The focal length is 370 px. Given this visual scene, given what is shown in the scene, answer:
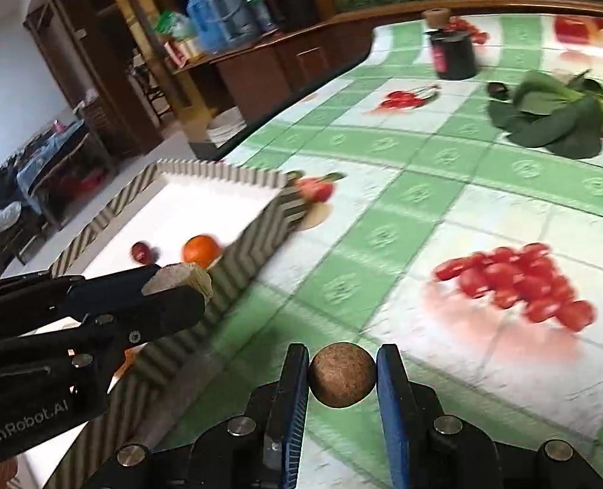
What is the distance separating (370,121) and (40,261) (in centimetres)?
356.8

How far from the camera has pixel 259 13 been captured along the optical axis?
140.1 cm

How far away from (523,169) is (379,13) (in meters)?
1.17

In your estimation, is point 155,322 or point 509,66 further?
point 509,66

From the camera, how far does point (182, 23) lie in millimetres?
1626

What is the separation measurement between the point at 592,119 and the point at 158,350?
1.221ft

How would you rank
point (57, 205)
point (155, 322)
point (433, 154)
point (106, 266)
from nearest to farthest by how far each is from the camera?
1. point (155, 322)
2. point (433, 154)
3. point (106, 266)
4. point (57, 205)

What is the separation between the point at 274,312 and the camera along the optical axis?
0.765 ft

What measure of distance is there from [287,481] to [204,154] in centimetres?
257.2

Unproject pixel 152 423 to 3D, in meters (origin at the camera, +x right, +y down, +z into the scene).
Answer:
(-0.098, 0.112, 0.200)

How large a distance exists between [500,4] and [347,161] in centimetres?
97.8

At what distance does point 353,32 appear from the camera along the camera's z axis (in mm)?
1253

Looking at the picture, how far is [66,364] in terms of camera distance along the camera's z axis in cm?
9.0

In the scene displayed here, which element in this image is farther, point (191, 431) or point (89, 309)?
point (191, 431)

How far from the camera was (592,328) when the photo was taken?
0.452 ft

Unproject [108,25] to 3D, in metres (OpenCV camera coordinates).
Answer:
(-2.395, -2.657, 3.392)

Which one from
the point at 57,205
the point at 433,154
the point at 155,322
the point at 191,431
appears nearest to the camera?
the point at 155,322

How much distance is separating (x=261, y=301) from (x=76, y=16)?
401.4 centimetres

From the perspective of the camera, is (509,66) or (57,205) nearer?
(509,66)

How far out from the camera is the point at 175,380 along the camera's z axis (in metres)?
0.22

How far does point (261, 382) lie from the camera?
0.20 metres

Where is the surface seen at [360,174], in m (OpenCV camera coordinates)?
(0.050, -0.061, 0.311)

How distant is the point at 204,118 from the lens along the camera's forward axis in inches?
84.97
